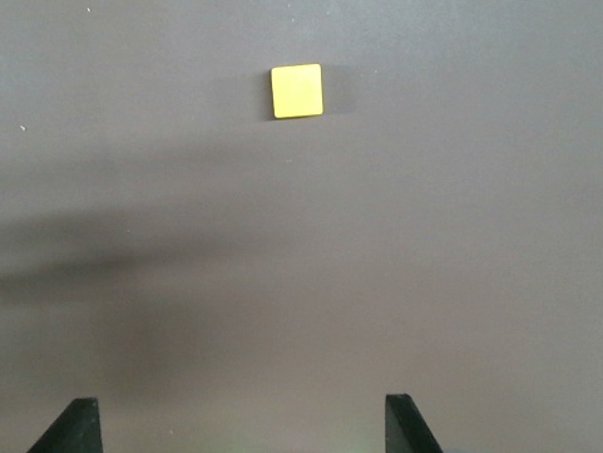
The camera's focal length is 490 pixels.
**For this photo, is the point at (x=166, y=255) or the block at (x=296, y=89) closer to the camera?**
the block at (x=296, y=89)

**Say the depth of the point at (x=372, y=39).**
521 millimeters

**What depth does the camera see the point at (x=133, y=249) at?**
577 millimeters

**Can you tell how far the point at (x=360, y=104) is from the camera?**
541 millimeters

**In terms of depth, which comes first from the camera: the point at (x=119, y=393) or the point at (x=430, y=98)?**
the point at (x=430, y=98)

